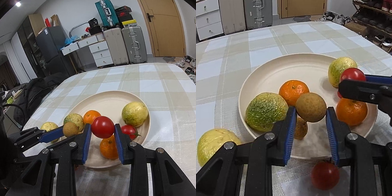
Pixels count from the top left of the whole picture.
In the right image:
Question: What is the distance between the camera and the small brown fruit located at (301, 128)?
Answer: 0.179 m

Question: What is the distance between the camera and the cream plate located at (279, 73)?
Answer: 0.288 m

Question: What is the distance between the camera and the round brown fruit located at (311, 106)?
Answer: 0.133 m

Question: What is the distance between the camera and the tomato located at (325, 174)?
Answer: 0.126 m

